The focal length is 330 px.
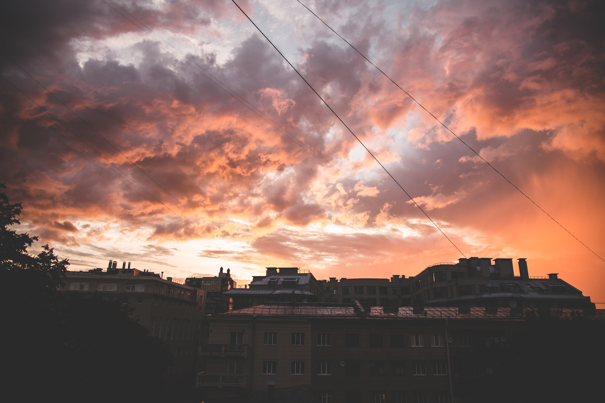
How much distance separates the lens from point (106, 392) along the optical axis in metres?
28.7

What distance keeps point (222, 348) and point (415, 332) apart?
22.9 m

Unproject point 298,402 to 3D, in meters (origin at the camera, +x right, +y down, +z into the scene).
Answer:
(-0.36, 18.19, 29.44)

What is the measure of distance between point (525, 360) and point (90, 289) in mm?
77897

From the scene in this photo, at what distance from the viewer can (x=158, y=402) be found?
5791 cm

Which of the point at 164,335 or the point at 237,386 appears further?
the point at 164,335

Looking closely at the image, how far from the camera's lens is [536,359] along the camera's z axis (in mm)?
35375

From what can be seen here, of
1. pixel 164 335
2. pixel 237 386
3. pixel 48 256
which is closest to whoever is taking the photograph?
pixel 48 256

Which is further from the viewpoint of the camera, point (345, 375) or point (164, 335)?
point (164, 335)

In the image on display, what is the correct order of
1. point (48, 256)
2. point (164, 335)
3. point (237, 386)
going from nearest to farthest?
point (48, 256) < point (237, 386) < point (164, 335)

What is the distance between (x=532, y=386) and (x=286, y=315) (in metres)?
28.9

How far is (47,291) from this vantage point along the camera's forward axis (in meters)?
21.5

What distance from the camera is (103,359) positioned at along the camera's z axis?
101 feet

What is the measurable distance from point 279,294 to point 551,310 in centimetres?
4934

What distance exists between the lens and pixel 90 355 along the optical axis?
27828mm

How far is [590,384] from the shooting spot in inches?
1240

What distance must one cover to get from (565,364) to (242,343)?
3432 centimetres

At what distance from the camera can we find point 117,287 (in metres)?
69.6

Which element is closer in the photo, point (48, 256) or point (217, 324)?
point (48, 256)

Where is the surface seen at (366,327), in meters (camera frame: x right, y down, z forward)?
(7.66, 15.03, 38.88)

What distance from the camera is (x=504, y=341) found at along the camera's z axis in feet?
130

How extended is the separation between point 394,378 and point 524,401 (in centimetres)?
1523

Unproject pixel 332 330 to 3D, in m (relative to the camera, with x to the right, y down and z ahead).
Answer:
(3.58, 15.37, 38.72)
